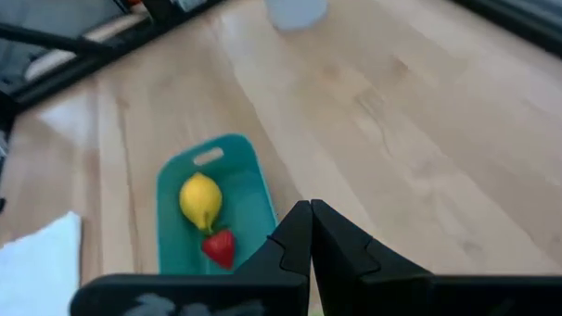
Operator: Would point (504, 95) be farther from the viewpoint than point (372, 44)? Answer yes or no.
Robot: no
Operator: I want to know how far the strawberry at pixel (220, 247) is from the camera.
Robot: Approximately 26.9 cm.
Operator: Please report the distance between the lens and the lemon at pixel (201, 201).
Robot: The camera is 29.2 cm from the lemon at pixel (201, 201).
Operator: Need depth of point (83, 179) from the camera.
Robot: Close to 41.2 cm.
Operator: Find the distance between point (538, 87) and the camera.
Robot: Maybe 29.6 cm.
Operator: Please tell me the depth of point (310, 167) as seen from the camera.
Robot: Close to 32.0 cm.
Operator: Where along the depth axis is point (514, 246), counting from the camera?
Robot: It's roughly 22.9 cm from the lens.
